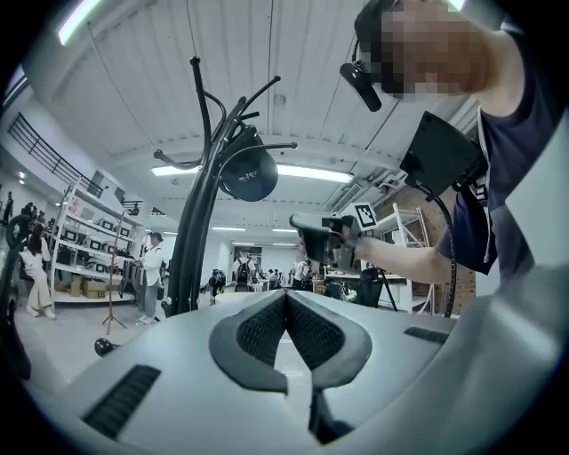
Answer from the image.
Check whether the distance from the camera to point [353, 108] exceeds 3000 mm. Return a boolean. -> False
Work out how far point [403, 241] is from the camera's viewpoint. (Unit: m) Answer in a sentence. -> From where the picture was taken, point [403, 241] is about 1.394 m away.
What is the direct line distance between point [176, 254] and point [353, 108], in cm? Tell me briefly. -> The 3D distance between point [176, 254] and point [353, 108] comes to 202.0 cm.
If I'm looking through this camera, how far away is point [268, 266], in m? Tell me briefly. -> Point [268, 266] appears at a camera distance of 4.687 m.
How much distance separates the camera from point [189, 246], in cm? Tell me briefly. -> In camera coordinates, point [189, 246] has a depth of 19.4 cm.
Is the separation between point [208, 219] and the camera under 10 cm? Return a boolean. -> False
